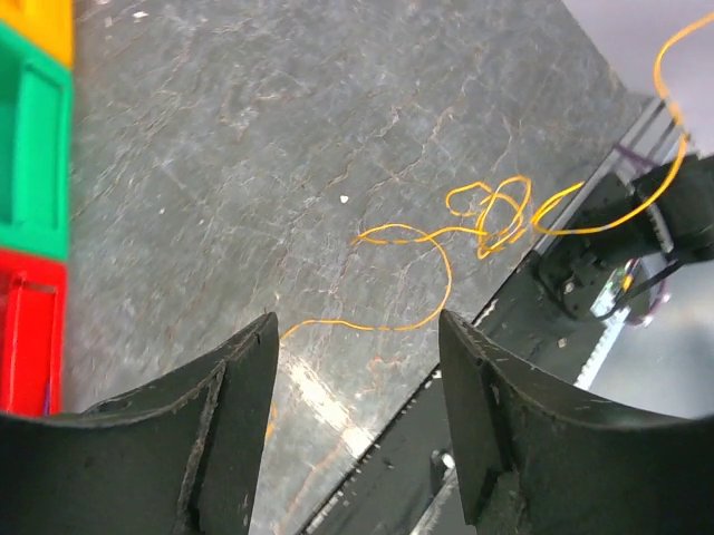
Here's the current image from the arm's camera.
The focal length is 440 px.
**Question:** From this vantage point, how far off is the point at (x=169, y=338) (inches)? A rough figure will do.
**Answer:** 11 in

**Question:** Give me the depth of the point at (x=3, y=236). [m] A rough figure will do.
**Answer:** 0.20 m

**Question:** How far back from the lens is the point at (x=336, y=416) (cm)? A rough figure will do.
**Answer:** 31 cm

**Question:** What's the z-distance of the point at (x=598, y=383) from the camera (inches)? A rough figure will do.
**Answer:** 16 in

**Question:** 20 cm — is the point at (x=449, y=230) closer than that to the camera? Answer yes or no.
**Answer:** no

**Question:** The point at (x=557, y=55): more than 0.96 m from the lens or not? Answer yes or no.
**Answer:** no

